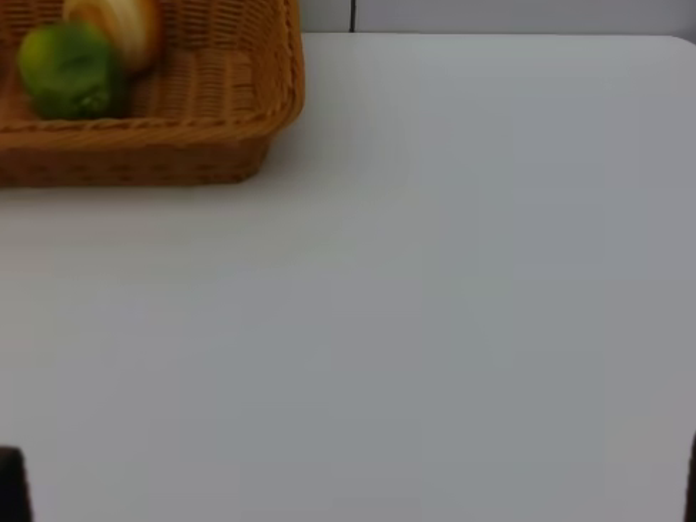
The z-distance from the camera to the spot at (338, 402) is 44.3 cm.
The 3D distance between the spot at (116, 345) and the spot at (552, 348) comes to 23.7 cm.
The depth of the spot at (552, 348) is 47.3 cm.
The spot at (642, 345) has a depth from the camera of 47.7 cm.
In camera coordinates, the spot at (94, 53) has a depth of 52.9 cm.
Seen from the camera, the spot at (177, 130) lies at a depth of 48.5 cm.
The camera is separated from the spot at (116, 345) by 46.3 cm.
